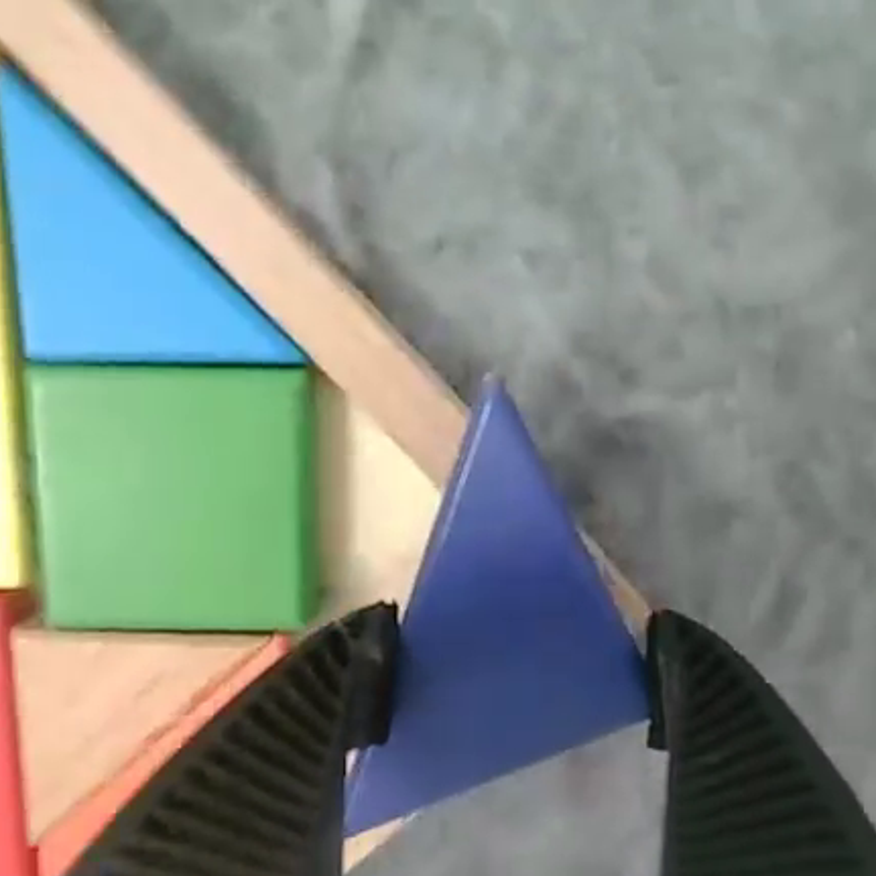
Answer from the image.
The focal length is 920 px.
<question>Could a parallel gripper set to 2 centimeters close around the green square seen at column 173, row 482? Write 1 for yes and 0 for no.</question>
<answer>0</answer>
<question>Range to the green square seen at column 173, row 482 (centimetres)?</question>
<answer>12.3 centimeters.</answer>
